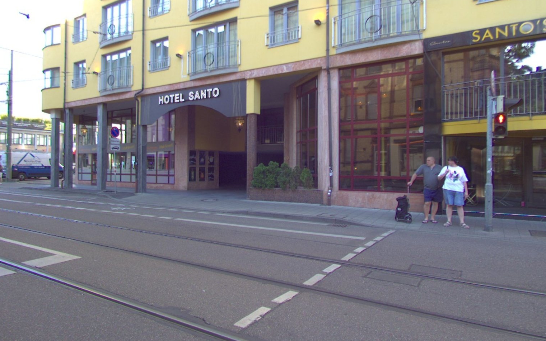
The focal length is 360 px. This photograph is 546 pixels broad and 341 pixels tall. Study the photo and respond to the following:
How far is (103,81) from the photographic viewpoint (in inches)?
771

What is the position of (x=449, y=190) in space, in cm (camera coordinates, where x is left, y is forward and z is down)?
(-449, 948, 50)

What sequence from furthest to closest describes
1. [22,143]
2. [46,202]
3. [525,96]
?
1. [22,143]
2. [46,202]
3. [525,96]

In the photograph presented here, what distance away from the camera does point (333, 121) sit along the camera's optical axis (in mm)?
12915

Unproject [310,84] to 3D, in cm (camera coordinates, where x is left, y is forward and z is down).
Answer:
(-154, 1481, -345)

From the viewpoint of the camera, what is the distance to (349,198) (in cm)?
1265

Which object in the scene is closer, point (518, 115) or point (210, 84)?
point (518, 115)

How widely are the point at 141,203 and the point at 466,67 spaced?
12.9 metres

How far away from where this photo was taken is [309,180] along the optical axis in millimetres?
13603

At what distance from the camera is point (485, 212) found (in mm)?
10855

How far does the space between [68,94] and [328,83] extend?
16.9 meters

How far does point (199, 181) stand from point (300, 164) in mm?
8163

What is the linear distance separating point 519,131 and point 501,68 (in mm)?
1848

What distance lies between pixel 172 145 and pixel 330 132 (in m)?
11.3

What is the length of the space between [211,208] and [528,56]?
1073 cm

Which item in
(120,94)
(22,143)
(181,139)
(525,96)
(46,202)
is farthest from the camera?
(22,143)

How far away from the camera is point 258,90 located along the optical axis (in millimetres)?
14876

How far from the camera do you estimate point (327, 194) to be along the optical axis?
1307 cm

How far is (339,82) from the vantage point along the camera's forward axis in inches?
510

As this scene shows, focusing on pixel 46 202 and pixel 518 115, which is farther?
pixel 46 202

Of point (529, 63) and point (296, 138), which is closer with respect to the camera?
point (529, 63)

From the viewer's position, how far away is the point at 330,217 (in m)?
10.5

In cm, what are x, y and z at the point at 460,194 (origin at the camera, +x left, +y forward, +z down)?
(-470, 936, 57)
